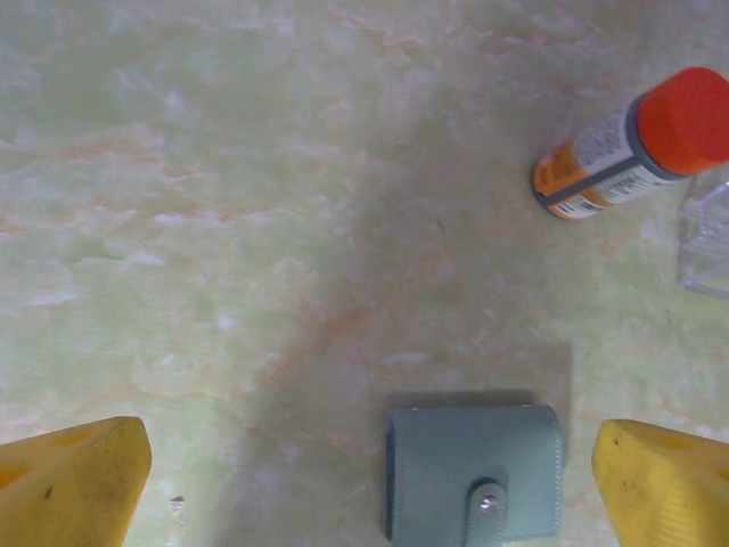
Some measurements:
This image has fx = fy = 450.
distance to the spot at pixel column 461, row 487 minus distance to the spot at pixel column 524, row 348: -50 mm
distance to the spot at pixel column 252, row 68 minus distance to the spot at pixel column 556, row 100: -57 mm
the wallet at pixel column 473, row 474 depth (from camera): 247 mm
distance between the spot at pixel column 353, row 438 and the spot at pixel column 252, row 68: 232 mm
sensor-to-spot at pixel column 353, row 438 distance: 258 mm
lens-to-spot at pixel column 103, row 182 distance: 244 mm
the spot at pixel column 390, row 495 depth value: 246 mm
